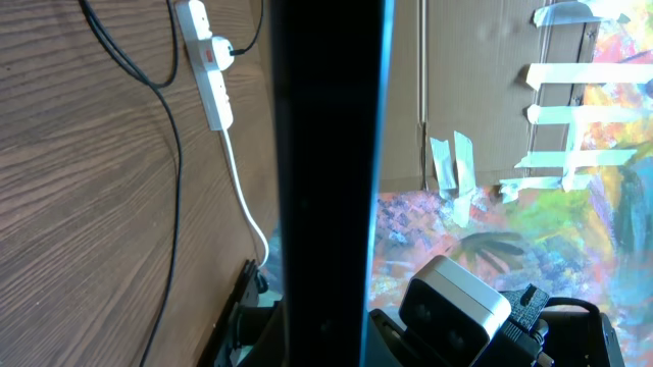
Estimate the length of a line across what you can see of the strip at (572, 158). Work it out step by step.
Actual size ≈ 30.9 cm
Edge pixels: (521, 159), (629, 157)
Apparent size = √((629 - 521)² + (159 - 157)²) = 108 px
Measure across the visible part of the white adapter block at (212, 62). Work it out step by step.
Actual size ≈ 6.6 cm
Edge pixels: (193, 68), (233, 56)
Apparent size = √((233 - 193)² + (68 - 56)²) = 42 px
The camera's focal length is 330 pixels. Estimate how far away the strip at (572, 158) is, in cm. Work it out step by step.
Distance = focal length × actual size / apparent size = 330 × 30.9 / 108 = 94.4 cm
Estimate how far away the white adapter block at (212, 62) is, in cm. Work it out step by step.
Distance = focal length × actual size / apparent size = 330 × 6.6 / 42 = 51.9 cm
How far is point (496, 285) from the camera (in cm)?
118.8
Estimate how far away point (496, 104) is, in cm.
89.4
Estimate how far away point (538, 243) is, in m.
1.101
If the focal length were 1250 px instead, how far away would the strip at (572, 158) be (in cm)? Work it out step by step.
Distance = focal length × actual size / apparent size = 1250 × 30.9 / 108 = 357.6 cm
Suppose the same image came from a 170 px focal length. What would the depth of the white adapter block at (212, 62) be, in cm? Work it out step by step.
Distance = focal length × actual size / apparent size = 170 × 6.6 / 42 = 26.7 cm
